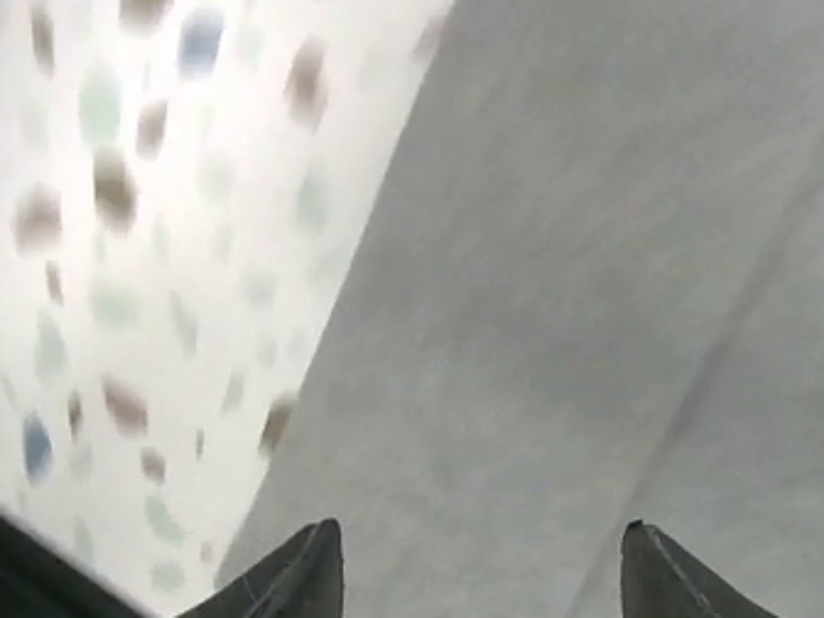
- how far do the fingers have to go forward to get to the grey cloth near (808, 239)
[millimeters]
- The grey cloth near (808, 239): 124 mm.
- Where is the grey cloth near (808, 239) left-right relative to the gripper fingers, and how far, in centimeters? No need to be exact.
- Close to 9 cm right.
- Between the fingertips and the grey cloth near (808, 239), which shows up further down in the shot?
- In the shot, the fingertips appear further down.
